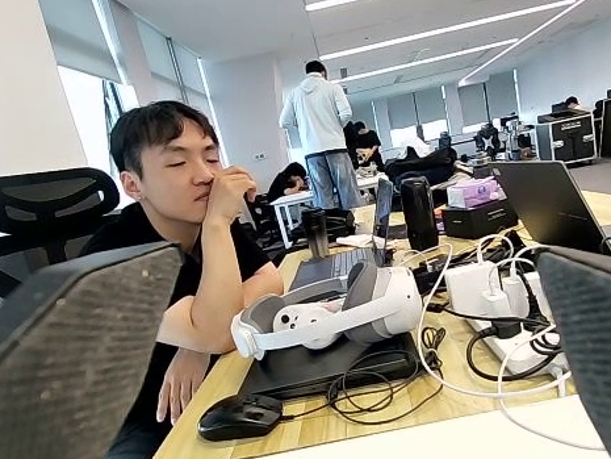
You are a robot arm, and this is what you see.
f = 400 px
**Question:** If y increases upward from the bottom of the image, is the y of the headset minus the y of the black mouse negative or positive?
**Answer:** Positive.

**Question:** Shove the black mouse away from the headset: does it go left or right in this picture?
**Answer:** Left.

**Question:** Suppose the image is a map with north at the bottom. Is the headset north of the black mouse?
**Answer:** No.

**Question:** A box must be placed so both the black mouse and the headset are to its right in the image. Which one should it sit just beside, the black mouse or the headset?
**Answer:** The black mouse.

